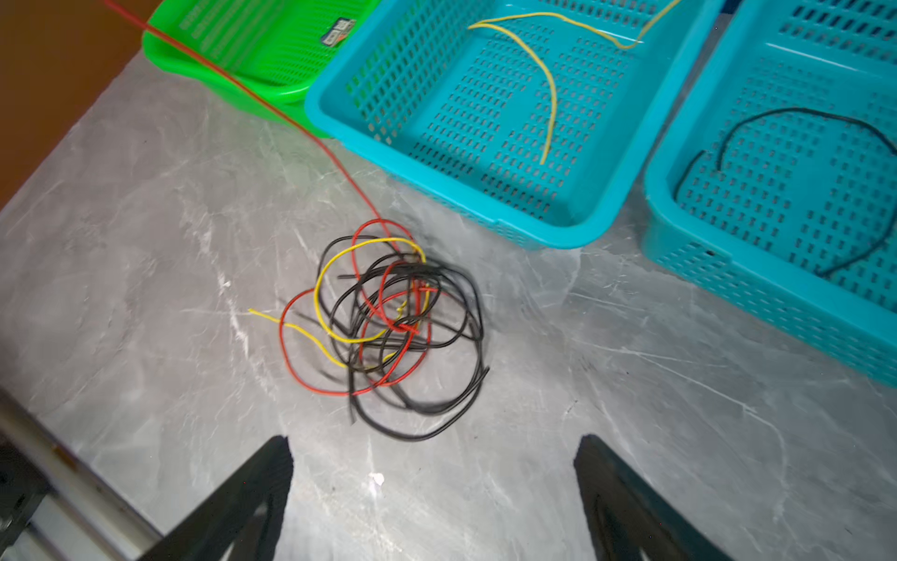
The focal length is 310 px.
What's the along-axis gap between the gripper tips and the teal basket at (752, 226) (centimetres)? Digits only.
21.3
Could you tell me how far to the left or right the teal basket at (752, 226) is from the fingers (centimetres)? Digits only. Count right as positive.
+28.3
